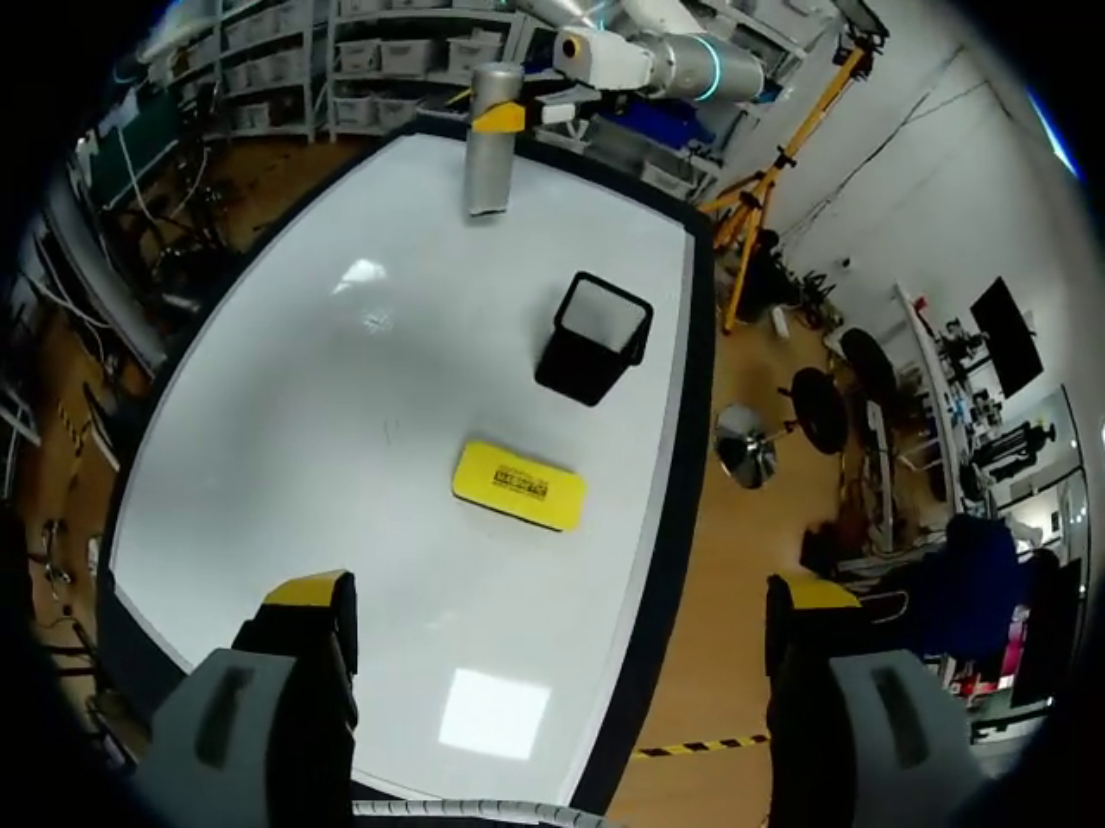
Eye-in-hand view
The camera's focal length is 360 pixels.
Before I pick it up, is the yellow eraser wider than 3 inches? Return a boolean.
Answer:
False
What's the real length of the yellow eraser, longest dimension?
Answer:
Roughly 4.4 inches
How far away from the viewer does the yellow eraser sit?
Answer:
Roughly 11.8 inches
